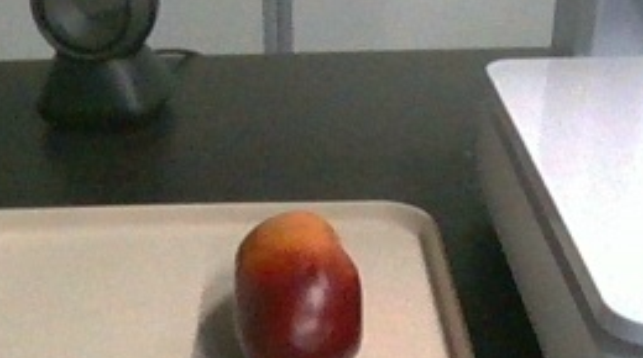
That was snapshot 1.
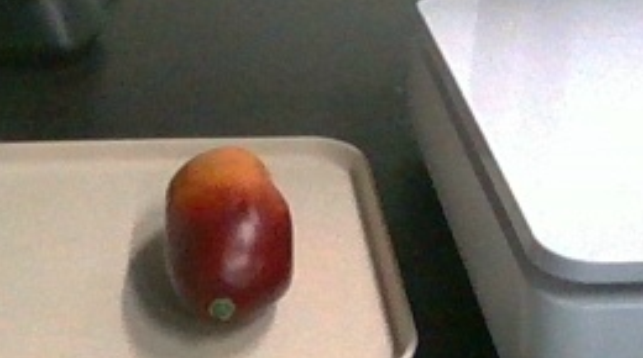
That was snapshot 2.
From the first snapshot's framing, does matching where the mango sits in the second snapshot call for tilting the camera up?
no
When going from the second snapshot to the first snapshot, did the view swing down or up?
up
